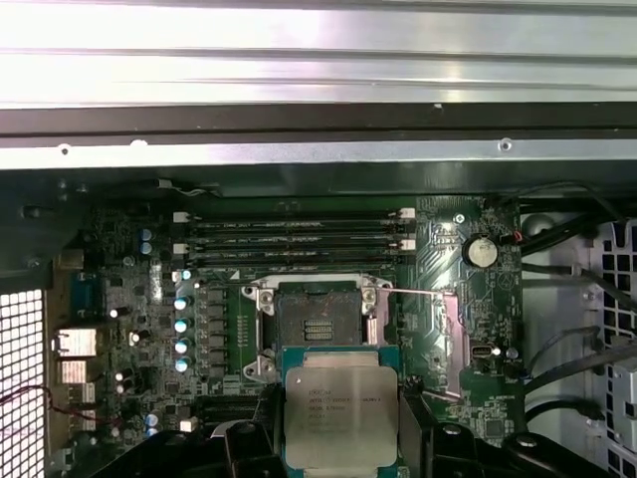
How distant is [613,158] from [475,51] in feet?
0.696

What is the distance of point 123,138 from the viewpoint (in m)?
0.121

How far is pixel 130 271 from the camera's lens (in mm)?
269

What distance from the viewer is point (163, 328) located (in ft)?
0.882

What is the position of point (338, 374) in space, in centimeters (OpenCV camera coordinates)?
(0.8, 4.9, 14.9)

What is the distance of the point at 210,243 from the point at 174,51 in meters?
0.150

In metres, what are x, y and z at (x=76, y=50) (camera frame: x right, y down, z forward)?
(-0.180, -0.145, 0.292)

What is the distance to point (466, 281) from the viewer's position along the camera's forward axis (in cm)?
27.4

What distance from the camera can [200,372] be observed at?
0.269 metres

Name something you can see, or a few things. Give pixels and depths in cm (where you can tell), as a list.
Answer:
- cpu (340, 412): 14.9 cm
- uncovered socket (318, 321): 26.9 cm
- motherboard (443, 300)

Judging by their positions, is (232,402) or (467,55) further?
(467,55)

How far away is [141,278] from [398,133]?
214 mm

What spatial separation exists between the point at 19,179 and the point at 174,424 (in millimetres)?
182

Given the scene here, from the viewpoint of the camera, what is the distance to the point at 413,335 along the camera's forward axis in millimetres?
272

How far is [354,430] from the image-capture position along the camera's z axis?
0.487 ft

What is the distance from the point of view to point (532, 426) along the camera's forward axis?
0.931ft

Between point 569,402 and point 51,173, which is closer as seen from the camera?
point 51,173

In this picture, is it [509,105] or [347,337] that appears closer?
[509,105]
